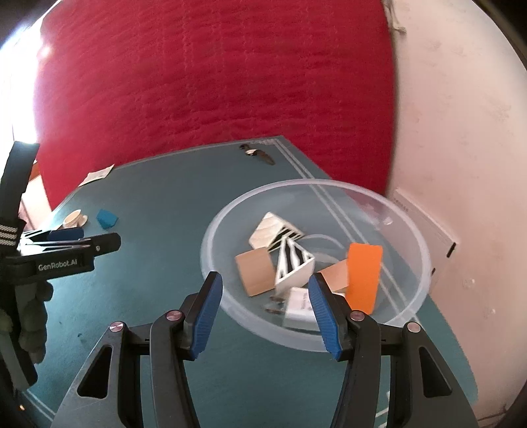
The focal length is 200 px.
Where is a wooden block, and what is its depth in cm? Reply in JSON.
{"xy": [255, 265], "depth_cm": 17.8}
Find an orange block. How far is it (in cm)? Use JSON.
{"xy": [365, 257], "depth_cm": 15.4}
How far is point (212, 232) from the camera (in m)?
0.200
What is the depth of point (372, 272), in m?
0.151
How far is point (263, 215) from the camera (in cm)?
26.1
